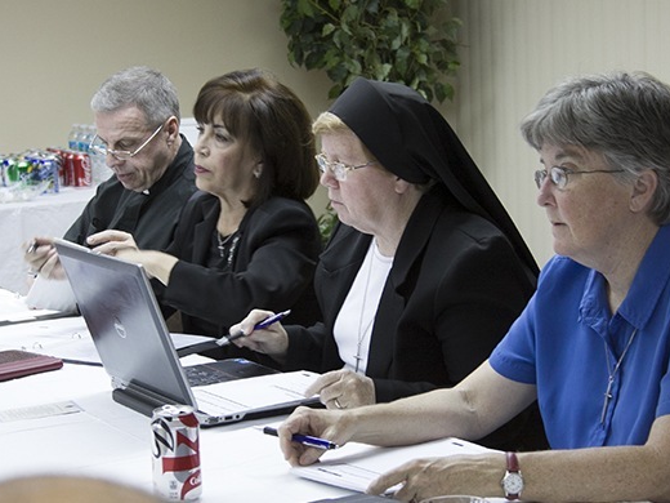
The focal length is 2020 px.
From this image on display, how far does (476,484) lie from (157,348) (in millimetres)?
944

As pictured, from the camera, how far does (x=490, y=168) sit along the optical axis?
1053cm

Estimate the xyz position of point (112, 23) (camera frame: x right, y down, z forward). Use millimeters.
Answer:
(-1155, -1182, 10509)

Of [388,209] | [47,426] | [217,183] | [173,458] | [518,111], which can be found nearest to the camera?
[173,458]

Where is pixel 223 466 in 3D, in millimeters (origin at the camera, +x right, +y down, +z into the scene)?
(-180, 346, 3261)

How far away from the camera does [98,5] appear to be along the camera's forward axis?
10.4 m

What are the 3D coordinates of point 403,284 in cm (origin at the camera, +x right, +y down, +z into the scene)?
(15, 7, 441)

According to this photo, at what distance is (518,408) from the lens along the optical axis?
12.1ft

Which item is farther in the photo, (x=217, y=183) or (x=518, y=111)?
(x=518, y=111)

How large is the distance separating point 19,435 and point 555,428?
0.99 meters

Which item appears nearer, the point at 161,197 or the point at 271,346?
the point at 271,346

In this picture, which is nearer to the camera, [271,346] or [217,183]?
[271,346]

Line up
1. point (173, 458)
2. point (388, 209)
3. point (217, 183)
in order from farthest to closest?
point (217, 183) → point (388, 209) → point (173, 458)

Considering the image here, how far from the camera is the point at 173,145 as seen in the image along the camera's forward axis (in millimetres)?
6791

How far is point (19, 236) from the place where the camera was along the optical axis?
874 centimetres

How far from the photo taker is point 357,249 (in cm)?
488

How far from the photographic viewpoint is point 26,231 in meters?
8.75

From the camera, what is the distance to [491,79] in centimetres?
1036

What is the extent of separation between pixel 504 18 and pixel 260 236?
4766 millimetres

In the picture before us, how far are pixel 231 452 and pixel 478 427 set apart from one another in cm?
47

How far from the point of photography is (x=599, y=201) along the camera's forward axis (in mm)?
3305

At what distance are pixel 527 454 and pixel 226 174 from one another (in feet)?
9.62

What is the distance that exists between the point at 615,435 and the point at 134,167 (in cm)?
363
